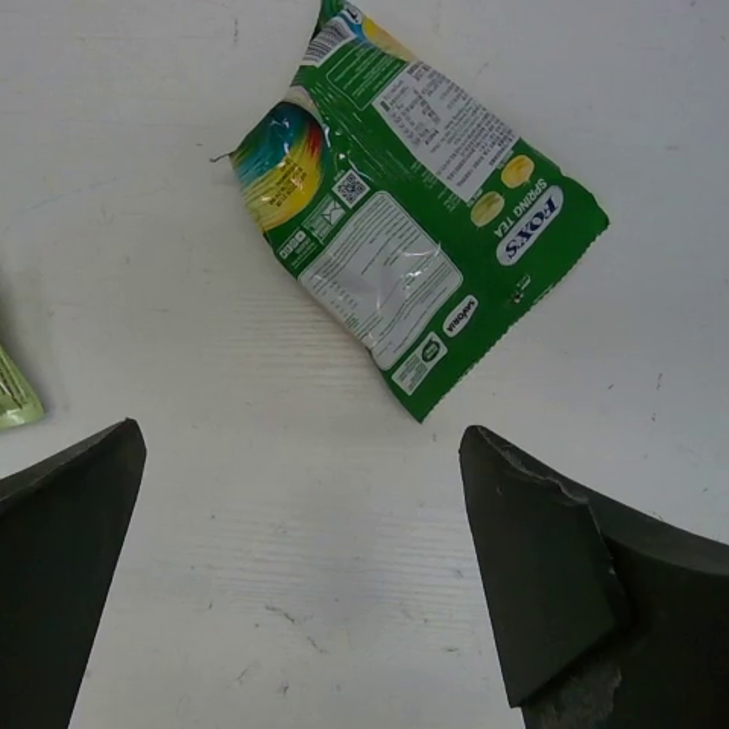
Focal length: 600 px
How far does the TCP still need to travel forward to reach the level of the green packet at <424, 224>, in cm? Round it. about 13 cm
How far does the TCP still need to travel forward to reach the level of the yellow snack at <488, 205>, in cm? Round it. about 14 cm
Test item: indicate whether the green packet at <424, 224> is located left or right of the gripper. right
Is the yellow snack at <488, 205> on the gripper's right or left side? right
